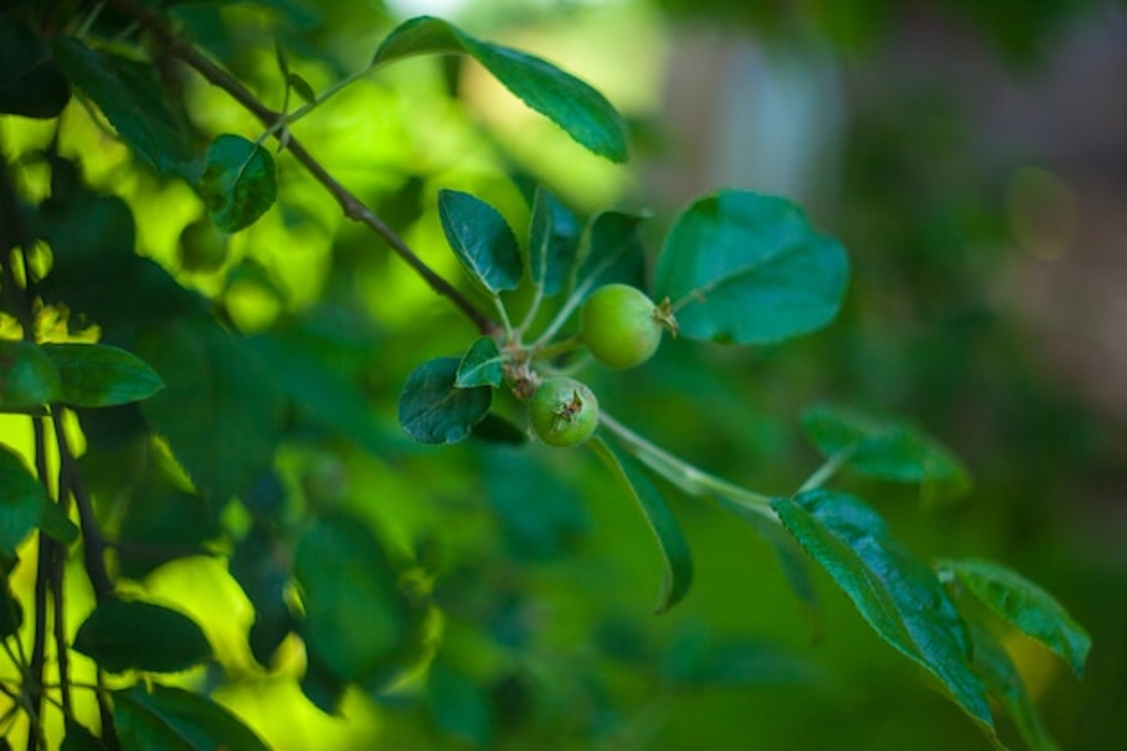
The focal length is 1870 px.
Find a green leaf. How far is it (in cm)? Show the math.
Pixel: (521, 81)
Endpoints: (400, 24), (625, 134)
Size in the image = √((625 − 400)² + (134 − 24)²) = 250 px
True size ≈ 6.7 cm
Distance = focal length × true size ÷ size in the image = 1870 × 6.7 ÷ 250 = 50.1 cm
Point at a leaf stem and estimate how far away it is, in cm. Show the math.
Pixel: (685, 470)
Endpoints: (600, 424), (775, 517)
Size in the image = √((775 − 600)² + (517 − 424)²) = 198 px
True size ≈ 5.7 cm
Distance = focal length × true size ÷ size in the image = 1870 × 5.7 ÷ 198 = 53.8 cm
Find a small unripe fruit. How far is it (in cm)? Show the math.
Pixel: (623, 325)
Endpoints: (580, 317), (674, 330)
Size in the image = √((674 − 580)² + (330 − 317)²) = 95 px
True size ≈ 2.5 cm
Distance = focal length × true size ÷ size in the image = 1870 × 2.5 ÷ 95 = 49.2 cm
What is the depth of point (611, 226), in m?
0.546
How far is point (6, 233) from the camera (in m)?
0.549
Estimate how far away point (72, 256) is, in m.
0.542
